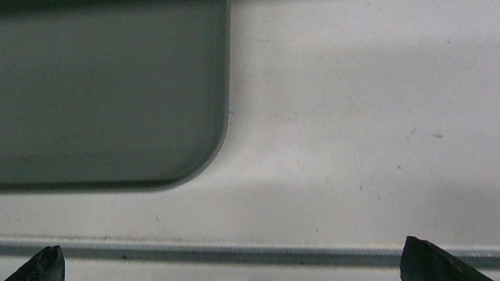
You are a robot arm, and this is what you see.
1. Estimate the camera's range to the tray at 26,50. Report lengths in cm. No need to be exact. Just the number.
23
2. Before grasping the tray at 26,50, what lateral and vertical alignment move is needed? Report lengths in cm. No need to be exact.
10 left, then 1 up
